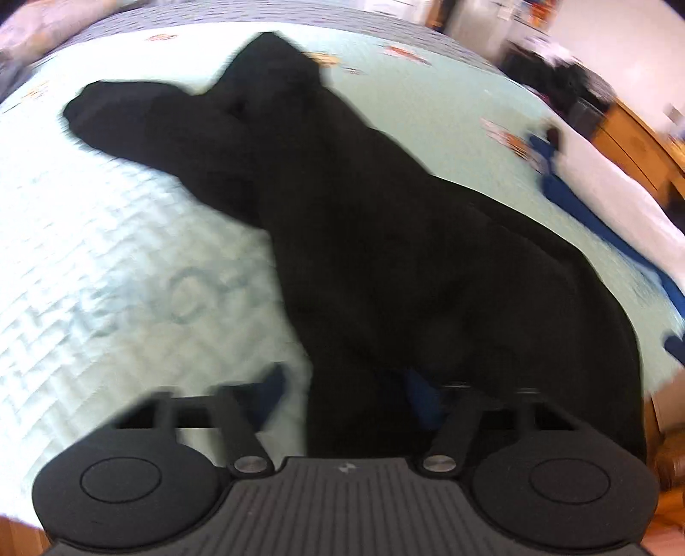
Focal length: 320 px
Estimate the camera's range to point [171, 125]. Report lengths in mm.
214 mm
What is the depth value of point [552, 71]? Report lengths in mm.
1221 mm
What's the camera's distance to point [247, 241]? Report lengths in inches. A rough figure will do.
8 in
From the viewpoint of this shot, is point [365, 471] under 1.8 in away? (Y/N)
N
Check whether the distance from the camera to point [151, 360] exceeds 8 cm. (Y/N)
Y
